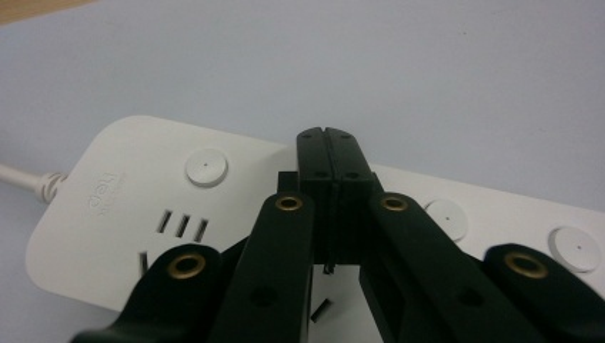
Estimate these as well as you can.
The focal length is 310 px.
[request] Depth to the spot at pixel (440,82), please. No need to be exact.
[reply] 18 cm.
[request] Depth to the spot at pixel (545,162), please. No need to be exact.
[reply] 16 cm.
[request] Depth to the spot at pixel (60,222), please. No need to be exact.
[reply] 10 cm.
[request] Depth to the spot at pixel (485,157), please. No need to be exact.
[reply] 16 cm.
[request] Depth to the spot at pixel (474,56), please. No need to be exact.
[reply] 19 cm.
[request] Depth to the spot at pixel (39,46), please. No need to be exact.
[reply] 19 cm.
